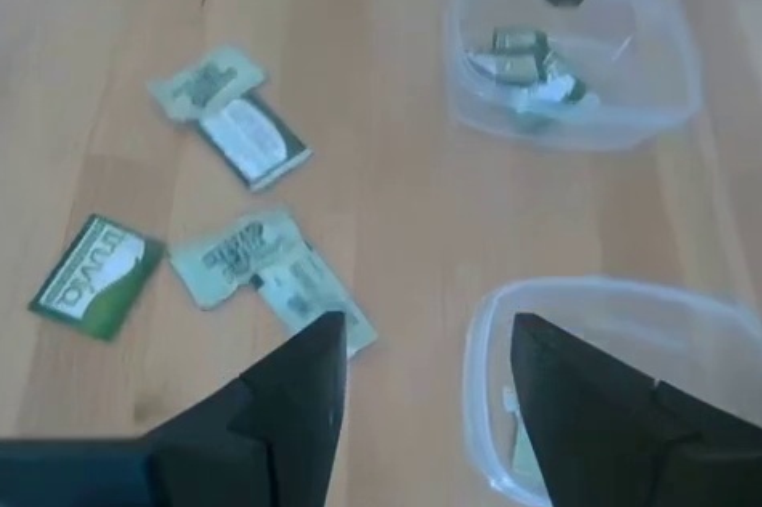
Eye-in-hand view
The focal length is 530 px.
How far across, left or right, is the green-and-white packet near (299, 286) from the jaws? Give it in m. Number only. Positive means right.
-0.050
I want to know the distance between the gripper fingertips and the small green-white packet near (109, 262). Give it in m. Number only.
0.196
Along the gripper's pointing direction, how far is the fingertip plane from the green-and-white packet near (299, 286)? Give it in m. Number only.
0.140
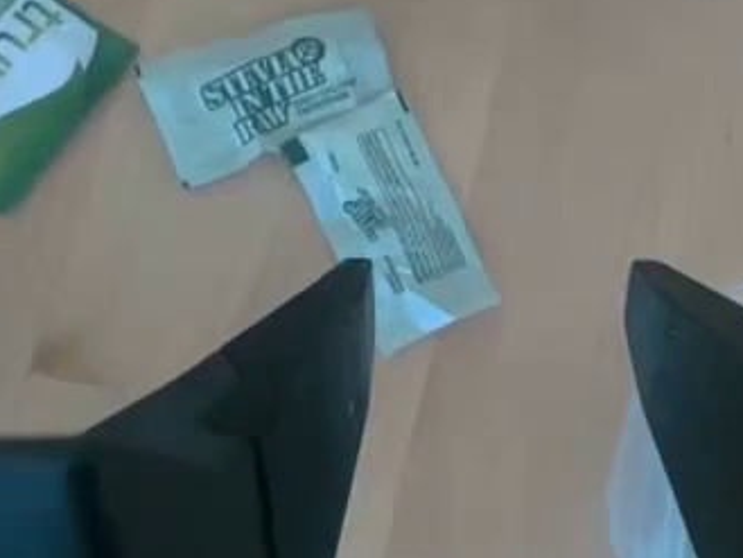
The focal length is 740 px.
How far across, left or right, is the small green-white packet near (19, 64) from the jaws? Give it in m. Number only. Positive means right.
-0.112
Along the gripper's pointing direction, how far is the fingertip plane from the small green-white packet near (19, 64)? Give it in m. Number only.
0.084
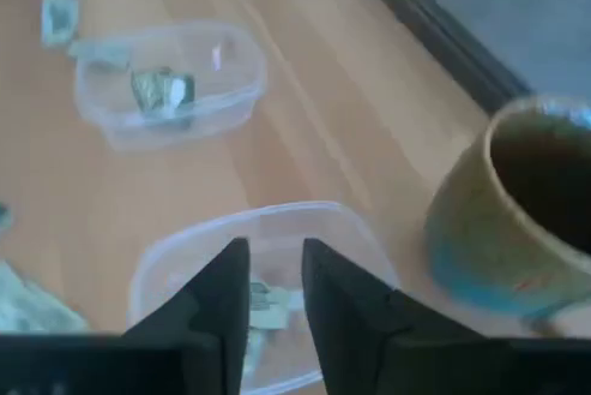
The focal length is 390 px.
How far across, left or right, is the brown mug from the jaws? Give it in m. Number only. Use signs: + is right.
+0.112
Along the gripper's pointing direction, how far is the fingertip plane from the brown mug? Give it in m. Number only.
0.058
